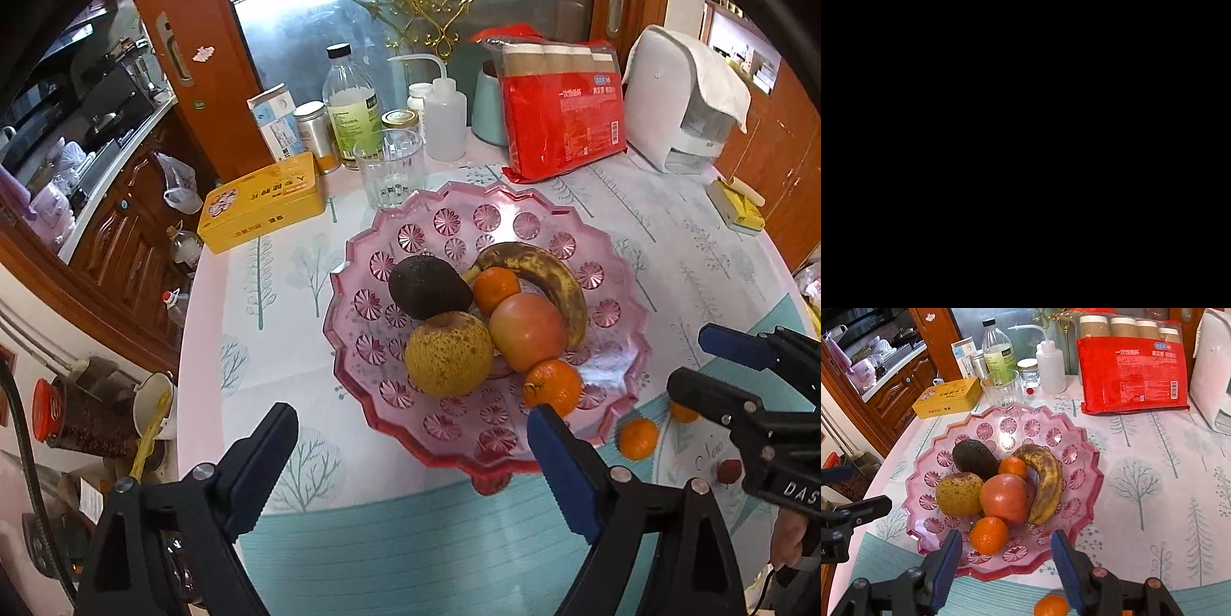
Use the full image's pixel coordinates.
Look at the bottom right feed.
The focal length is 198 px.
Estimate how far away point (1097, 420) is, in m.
0.35
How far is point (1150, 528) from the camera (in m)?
0.22
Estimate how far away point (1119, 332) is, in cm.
24.1
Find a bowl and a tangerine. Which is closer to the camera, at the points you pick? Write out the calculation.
Bowl: at (1070, 454), depth ≈ 26.7 cm
Tangerine: at (989, 534), depth ≈ 20.8 cm
Compare the depths: 20.8 < 26.7
Closer to the camera: tangerine
